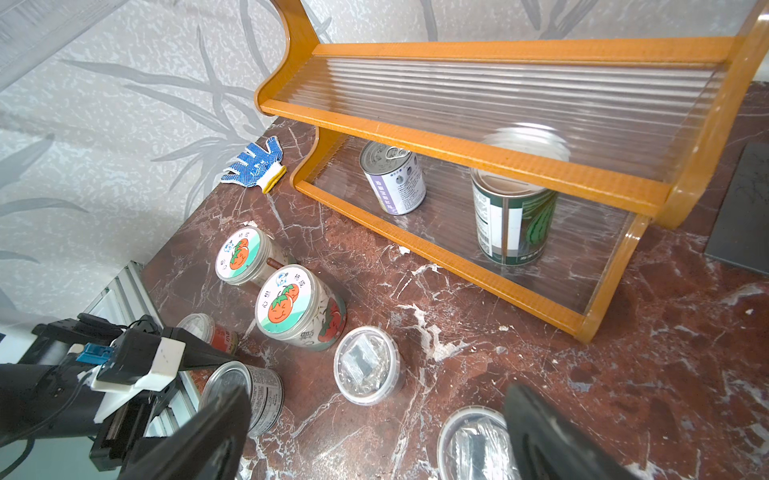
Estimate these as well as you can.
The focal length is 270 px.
### I need to know whether the purple-labelled can at pixel (391, 167) is less than 0.37 meters from the hand's fingertips. Return a boolean.
true

